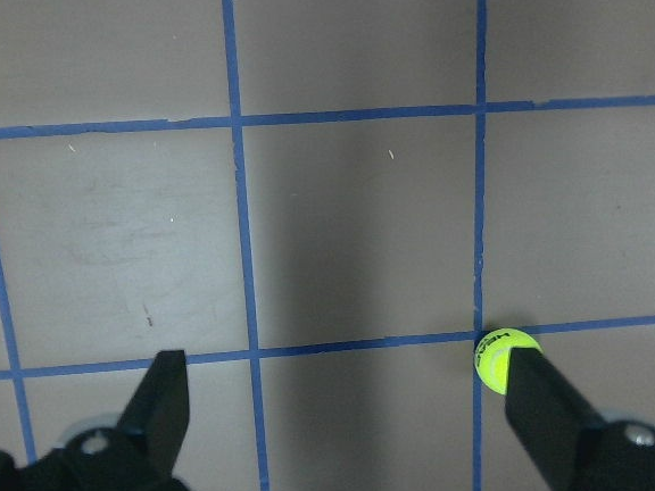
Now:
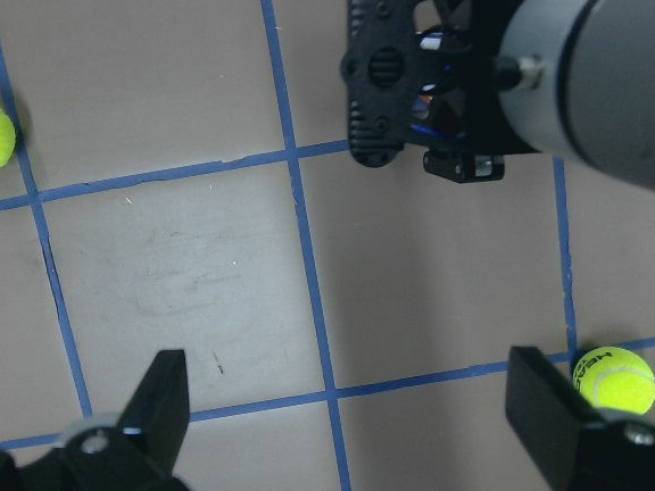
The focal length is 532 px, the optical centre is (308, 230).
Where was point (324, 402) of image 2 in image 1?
[247, 361]
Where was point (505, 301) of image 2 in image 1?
[422, 280]
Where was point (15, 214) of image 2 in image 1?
out of view
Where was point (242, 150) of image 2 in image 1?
[189, 112]
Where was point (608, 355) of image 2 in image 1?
[506, 335]
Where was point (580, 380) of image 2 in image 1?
[480, 356]
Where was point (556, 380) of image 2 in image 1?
on the gripper
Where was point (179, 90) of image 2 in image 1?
[131, 45]
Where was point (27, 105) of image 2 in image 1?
out of view
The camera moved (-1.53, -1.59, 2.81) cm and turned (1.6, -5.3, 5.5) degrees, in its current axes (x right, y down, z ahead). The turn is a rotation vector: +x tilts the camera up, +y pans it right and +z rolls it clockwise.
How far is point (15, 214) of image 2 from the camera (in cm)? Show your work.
In image 1: out of view, so can't triangulate
Depth ≈ 48.6 cm
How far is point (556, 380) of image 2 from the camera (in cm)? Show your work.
In image 1: it moves with the camera, so can't triangulate
Depth ≈ 12.2 cm
